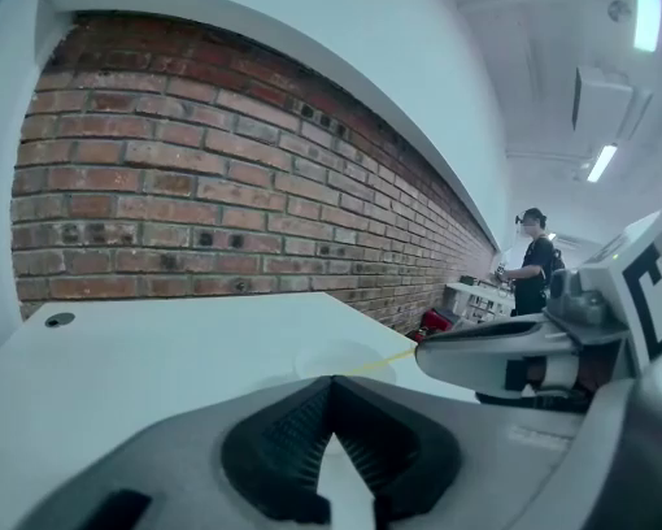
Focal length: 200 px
(1) Tell which is farther away: the spot at (378, 402) or the faint cup.
Solution: faint cup
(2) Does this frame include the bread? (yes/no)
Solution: no
